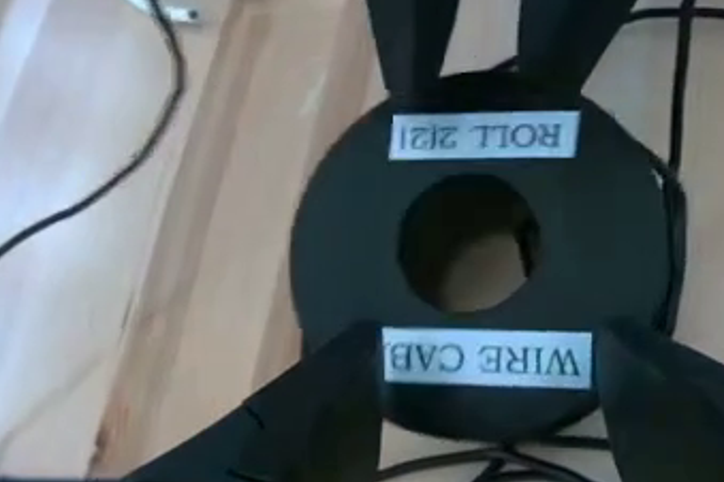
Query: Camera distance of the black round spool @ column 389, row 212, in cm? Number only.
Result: 12.3
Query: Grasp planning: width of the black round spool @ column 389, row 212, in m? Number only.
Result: 0.064
